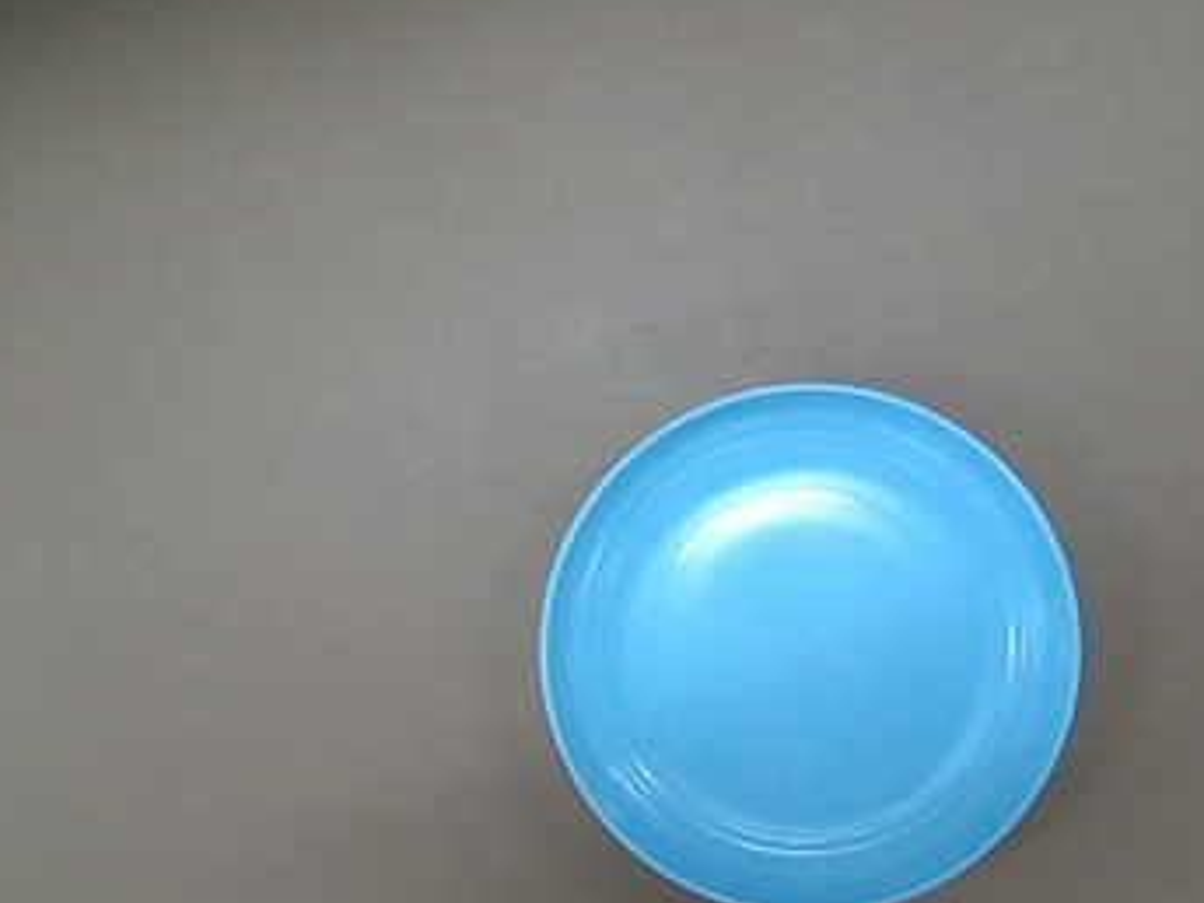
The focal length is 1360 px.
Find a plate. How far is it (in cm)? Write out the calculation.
Position in the image: (813, 614)
Endpoints: (540, 651), (1079, 651)
Span in the image = 1079 − 540 = 539 px
Real span ≈ 19.8 cm
Depth = focal length × real span ÷ span in the image = 1360 × 19.8 ÷ 539 = 50.0 cm
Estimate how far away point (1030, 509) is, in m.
0.491
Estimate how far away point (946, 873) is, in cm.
50.4
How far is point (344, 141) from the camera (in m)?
0.523
